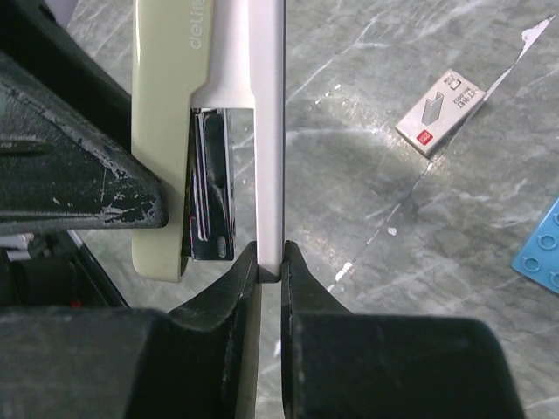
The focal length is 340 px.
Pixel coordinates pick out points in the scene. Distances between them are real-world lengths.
Point (248, 82) and point (217, 187) sit about 33 mm from each other.
Point (349, 127) is at a depth of 281 mm.
The distance from the camera to point (439, 144) exceeds that to point (215, 31) by 158 mm.
The distance between the lens and point (18, 68) is 88 mm.
A straight line from point (215, 31) to point (18, 68) would be 52 mm long.
The estimated depth of point (248, 82) from the camera is 95 mm.
From the viewpoint of this photo, point (217, 187) is 109 mm away.
Point (61, 384) lies at roughly 30 mm from the camera.
